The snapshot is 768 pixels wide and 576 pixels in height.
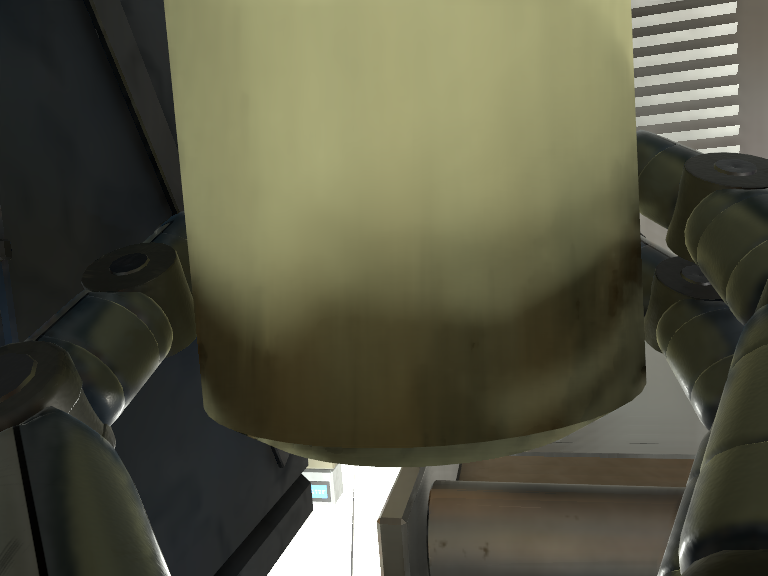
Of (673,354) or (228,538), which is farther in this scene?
(228,538)

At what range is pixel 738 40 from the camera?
0.36 m

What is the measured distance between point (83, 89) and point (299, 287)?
120 millimetres

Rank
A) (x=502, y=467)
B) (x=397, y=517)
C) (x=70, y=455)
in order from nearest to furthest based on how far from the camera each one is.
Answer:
(x=70, y=455)
(x=397, y=517)
(x=502, y=467)

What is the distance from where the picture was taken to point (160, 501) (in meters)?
0.17

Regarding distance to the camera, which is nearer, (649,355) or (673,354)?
(673,354)

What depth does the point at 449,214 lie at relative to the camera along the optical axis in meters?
0.07

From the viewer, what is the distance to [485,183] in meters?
0.07

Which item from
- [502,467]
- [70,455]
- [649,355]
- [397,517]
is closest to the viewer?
[70,455]

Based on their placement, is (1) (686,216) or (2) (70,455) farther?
(1) (686,216)

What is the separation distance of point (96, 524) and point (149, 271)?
0.06 metres

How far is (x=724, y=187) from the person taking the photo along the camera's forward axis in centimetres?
9.0

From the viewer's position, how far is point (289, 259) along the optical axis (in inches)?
3.04

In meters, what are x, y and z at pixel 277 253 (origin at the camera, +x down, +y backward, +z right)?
(-0.005, -0.078, -0.016)

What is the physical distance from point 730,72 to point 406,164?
0.39 meters

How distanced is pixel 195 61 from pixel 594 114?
63mm

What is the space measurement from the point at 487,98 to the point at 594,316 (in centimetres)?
3.6

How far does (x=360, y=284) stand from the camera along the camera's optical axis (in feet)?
0.24

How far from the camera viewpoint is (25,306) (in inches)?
5.13

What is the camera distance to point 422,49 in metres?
0.07

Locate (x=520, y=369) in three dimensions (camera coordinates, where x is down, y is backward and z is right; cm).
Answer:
(1.2, -7.6, 1.9)

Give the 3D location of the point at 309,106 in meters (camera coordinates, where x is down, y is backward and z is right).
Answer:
(-0.025, -0.074, -0.010)

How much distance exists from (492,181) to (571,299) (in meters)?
0.02
